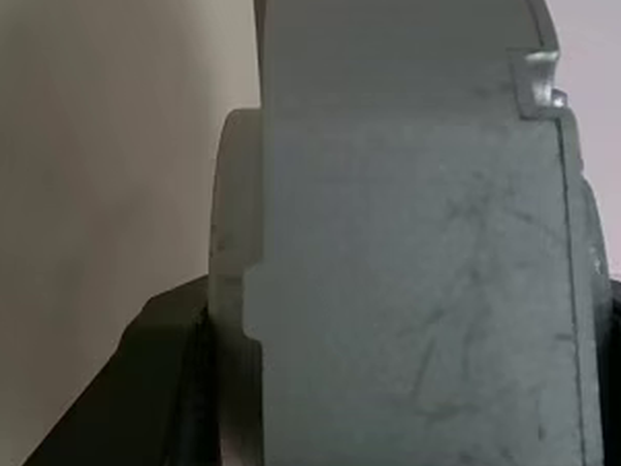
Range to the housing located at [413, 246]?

Estimated at 0.071 meters.

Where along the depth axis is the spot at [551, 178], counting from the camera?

Depth: 0.073 meters.

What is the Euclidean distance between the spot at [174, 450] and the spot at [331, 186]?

Somewhere around 0.026 meters.

